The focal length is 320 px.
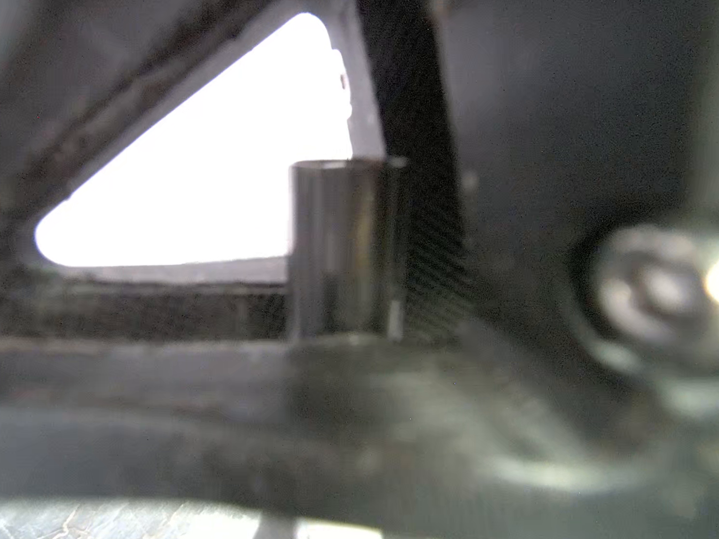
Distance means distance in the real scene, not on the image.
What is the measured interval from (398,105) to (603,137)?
1.7 cm

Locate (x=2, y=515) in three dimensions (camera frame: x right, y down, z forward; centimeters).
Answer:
(-29.5, 18.9, 24.6)

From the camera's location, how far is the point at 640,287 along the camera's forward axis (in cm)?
2.9

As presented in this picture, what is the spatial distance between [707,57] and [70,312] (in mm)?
58

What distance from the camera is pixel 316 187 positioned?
3.1 centimetres

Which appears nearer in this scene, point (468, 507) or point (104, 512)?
point (468, 507)

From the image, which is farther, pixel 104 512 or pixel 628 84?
pixel 104 512

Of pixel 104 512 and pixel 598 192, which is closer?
pixel 598 192

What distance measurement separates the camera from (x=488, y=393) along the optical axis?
3.0cm

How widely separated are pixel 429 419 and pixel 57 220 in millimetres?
44

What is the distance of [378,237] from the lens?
35 mm

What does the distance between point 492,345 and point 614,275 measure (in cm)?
1.2

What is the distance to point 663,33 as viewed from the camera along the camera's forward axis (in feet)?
0.081

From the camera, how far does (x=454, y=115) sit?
0.095 feet

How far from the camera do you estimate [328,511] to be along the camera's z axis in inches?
1.30

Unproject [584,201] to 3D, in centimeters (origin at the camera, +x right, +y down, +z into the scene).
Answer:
(1.9, -0.5, 2.9)

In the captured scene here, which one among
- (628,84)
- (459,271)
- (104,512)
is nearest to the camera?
(628,84)

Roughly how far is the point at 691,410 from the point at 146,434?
0.156 ft

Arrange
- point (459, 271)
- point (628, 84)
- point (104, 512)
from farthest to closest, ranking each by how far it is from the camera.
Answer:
point (104, 512) → point (459, 271) → point (628, 84)

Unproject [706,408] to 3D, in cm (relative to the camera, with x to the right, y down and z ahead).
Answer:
(2.4, 0.9, 2.6)

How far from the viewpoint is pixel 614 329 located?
0.097ft

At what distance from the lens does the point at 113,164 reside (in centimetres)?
3.2
